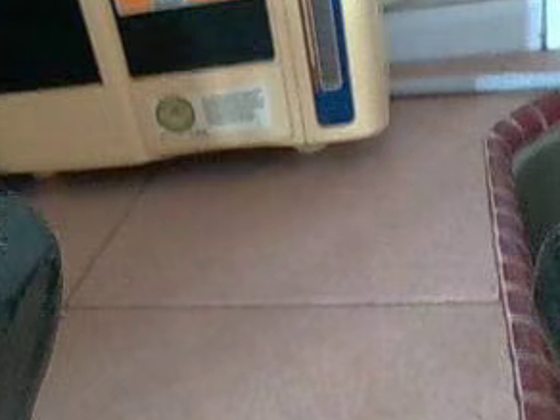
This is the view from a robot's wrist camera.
(1) Let me know the depth of the surface at (543, 263). Answer in centimetres. A rough figure will do.
Solution: 11 cm
(2) Can you tell me whether the surface at (472, 328) or the surface at (71, 202) is closer to the camera?
Solution: The surface at (472, 328)
(3) How far does the camera sit from the surface at (424, 279)? Answer in centimetres. A rough figure will do.
Solution: 32 cm
(4) Estimate the real-world distance between the surface at (543, 263) and the surface at (424, 279). Answer in centimetres. A rough figure will do.
Solution: 21 cm
(5) How much is the distance from the surface at (417, 309) to the surface at (71, 202)? Answer in centimetres. A rough figure will do.
Solution: 20 cm
(6) From this vantage point, how far off is the surface at (507, 163)? Answer in centimetres. A rough figure will do.
Solution: 40 cm
(7) What is the distance between the camera and the surface at (417, 309)? Answer in centimetres. A rough figure will do.
Solution: 30 cm
